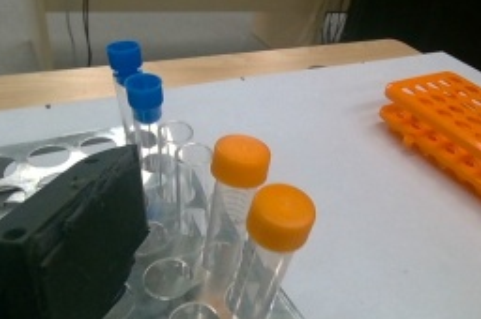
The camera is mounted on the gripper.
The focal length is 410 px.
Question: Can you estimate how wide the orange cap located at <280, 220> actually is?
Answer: Around 1.9 cm.

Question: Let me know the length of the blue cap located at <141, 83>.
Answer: Around 2.3 cm.

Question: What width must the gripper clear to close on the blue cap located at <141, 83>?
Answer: Around 1.4 cm.

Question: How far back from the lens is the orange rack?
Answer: Around 37.5 cm.

